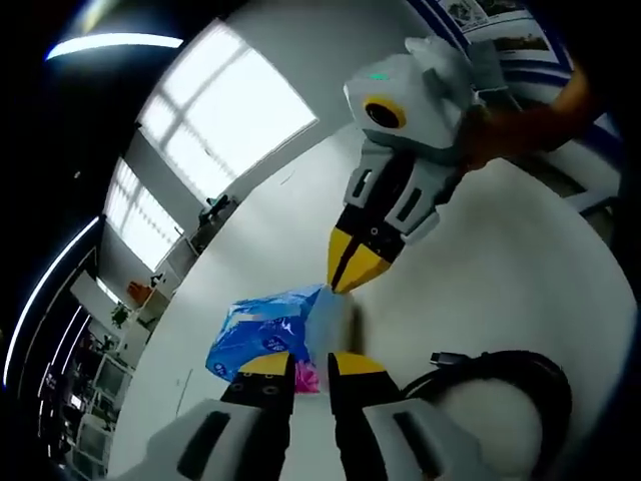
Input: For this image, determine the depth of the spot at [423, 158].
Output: Looks like 4.9 in.
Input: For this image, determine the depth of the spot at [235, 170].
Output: Looks like 86.7 in.
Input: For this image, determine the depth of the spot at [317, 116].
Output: Looks like 67.0 in.
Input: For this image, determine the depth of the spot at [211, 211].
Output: Looks like 81.7 in.
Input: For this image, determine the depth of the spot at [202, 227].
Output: Looks like 89.2 in.
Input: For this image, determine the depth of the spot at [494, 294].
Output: Looks like 4.6 in.
